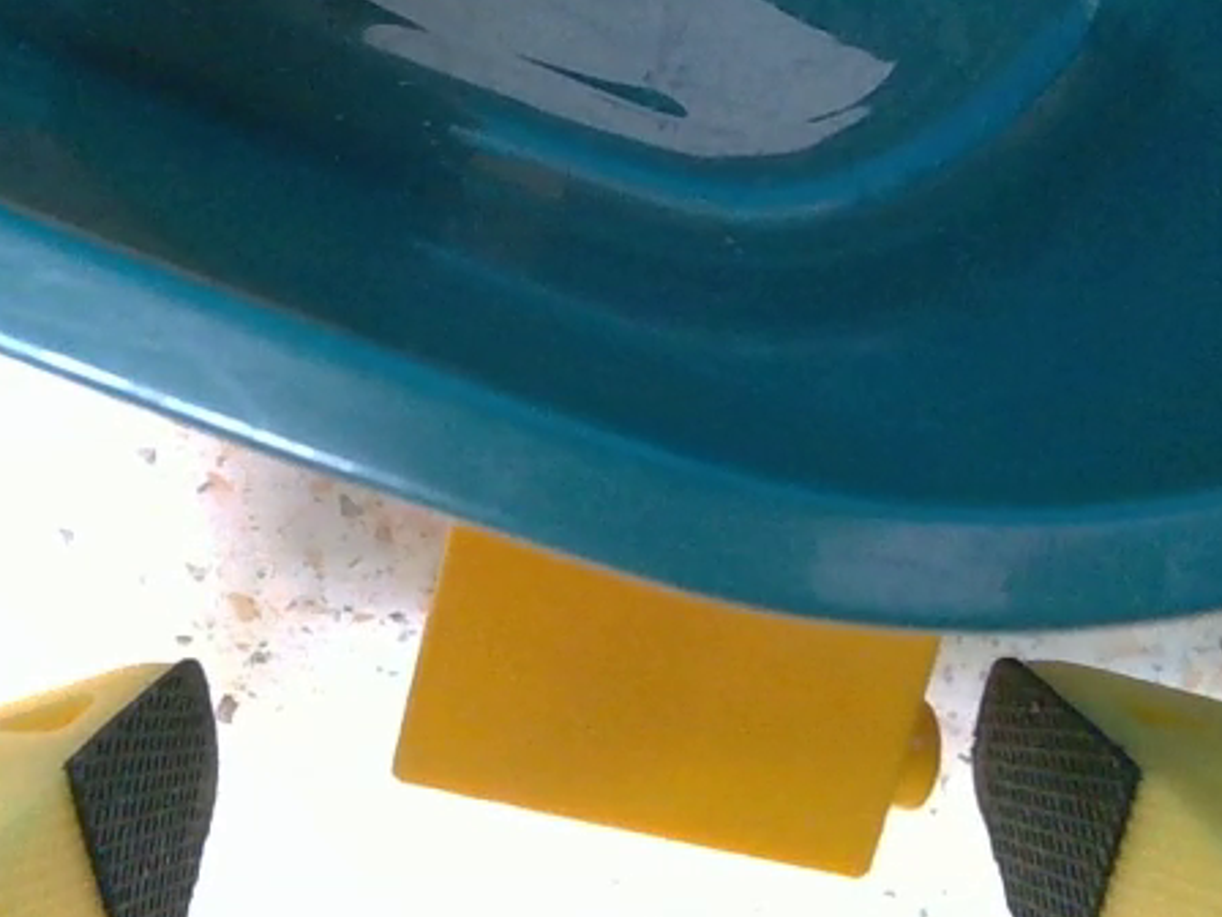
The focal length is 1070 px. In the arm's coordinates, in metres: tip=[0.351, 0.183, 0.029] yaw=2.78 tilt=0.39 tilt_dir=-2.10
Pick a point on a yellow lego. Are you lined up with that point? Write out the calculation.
Yellow lego: at (658, 705)
Where the gripper would land: (595, 716)
Gap right in the picture ≈ 0.004 m
Gap up in the picture ≈ 0.006 m
Picture right, in the arm's axes = (cos(yaw), sin(yaw)) = (cos(2.78), sin(2.78)) = (-0.935, 0.354)
Picture up, in the arm's axes = (-sin(yaw), cos(yaw)) = (-0.354, -0.935)
Move = gap right × picture right + gap up × picture up = 0.004 × (-0.935, 0.354) + 0.006 × (-0.354, -0.935) = (-0.006, -0.004) m
Goal = tip + move = (0.351, 0.183) + (-0.006, -0.004) = (0.345, 0.179) m
Length of the move = √((-0.006)² + (-0.004)²) = 0.007 m
Lined up (within 0.02 m)? 0.007 < 0.02, so yes
